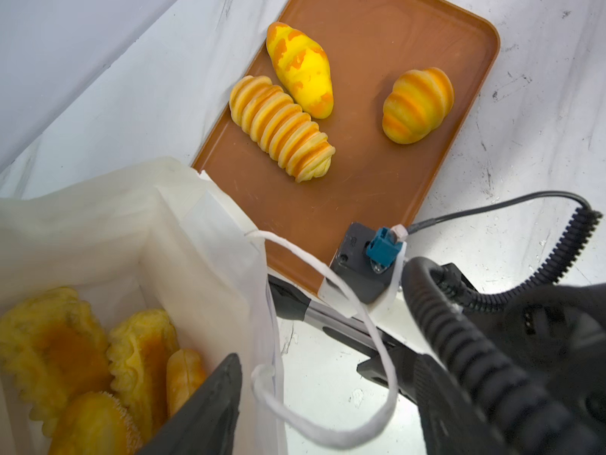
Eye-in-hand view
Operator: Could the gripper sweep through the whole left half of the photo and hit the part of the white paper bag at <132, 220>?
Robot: yes
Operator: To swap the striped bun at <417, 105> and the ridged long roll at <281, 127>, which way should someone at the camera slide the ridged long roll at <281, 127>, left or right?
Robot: right
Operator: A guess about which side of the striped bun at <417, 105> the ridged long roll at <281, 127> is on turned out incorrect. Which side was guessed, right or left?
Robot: right
